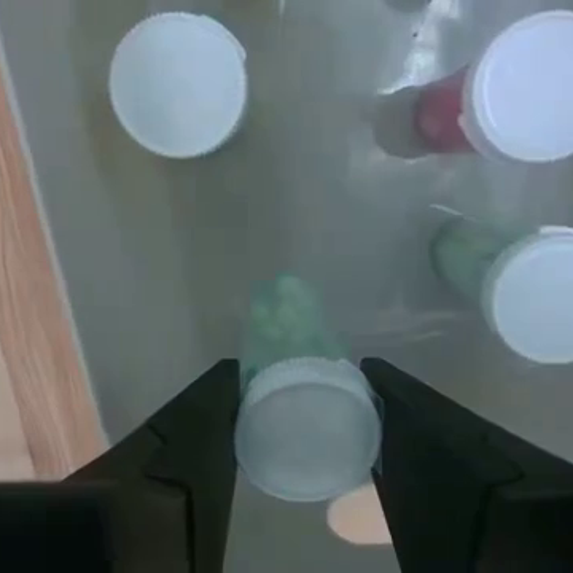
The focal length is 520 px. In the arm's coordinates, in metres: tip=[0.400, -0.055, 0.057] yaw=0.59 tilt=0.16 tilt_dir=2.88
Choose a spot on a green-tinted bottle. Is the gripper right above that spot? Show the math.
Green-tinted bottle: pixel (304, 417)
Spot straight below the gripper: (300, 376)
Offset right in the image ≈ 0.002 m
Offset up in the image ≈ 0.002 m
Image right, in the arm's axes = (cos(yaw), sin(yaw)) = (cos(0.59), sin(0.59)) = (0.831, 0.556)
Image up, in the arm's axes = (-sin(yaw), cos(yaw)) = (-0.556, 0.831)
Move = offset right × image right + offset up × image up = 0.002 × (0.831, 0.556) + 0.002 × (-0.556, 0.831) = (0.001, 0.003) m
New position = tip + move = (0.400, -0.055) + (0.001, 0.003) = (0.401, -0.052) m
Distance to move = √(0.001² + 0.003²) = 0.003 m
Lined up (within 0.02 m)? 0.003 < 0.02, so yes
